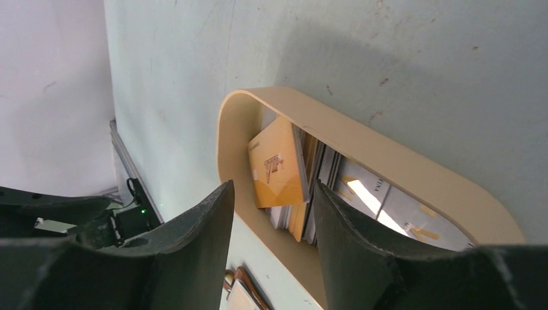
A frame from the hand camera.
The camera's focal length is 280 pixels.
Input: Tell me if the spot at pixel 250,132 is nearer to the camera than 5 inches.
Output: nope
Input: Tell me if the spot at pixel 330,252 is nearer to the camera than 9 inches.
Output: yep
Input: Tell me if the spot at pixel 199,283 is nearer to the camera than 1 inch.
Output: nope
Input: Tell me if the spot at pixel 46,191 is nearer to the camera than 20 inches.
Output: nope
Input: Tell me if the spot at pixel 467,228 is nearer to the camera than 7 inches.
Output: yep
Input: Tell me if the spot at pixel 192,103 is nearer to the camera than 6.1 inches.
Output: nope
